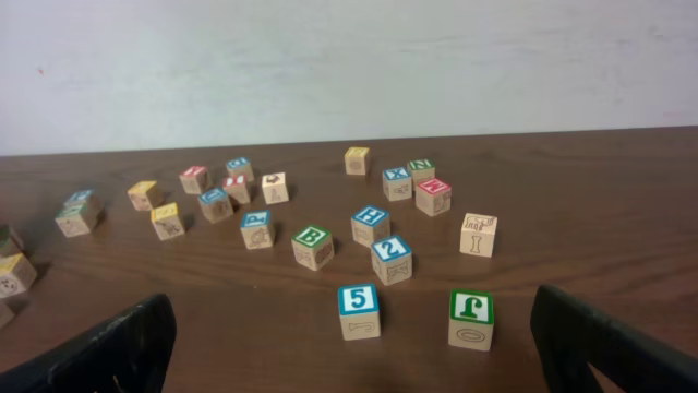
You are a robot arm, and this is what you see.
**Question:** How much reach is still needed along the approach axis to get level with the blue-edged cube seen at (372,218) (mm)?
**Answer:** 247 millimeters in the pointing direction.

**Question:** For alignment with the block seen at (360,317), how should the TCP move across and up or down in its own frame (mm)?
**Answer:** In gripper coordinates, pointing the fingers straight at the block seen at (360,317) calls for a shift of 10 millimeters right and 124 millimeters down.

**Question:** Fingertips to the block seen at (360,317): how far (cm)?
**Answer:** It's 18.1 centimeters.

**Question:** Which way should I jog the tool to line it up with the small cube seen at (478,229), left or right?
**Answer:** My answer: right.

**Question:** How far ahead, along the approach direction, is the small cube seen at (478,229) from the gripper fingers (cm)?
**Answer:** 21.7 centimeters ahead.

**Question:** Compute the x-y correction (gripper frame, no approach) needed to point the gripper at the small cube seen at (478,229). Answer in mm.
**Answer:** It's 123 millimeters right and 97 millimeters down in the gripper's frame.

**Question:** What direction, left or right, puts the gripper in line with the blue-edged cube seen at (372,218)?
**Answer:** It's right for the blue-edged cube seen at (372,218).

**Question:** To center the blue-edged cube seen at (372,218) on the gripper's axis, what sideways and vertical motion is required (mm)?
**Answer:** Shift 26 millimeters right and 102 millimeters down.

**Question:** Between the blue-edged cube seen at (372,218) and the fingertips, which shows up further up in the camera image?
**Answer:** In the camera image, the blue-edged cube seen at (372,218) appears further up.

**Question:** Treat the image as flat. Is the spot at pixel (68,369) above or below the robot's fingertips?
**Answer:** The spot at pixel (68,369) appears below the robot's fingertips in the image.

